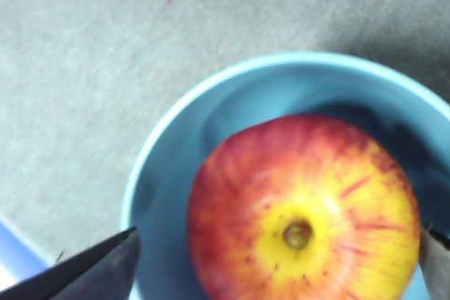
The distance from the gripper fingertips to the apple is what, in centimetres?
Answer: 2 cm.
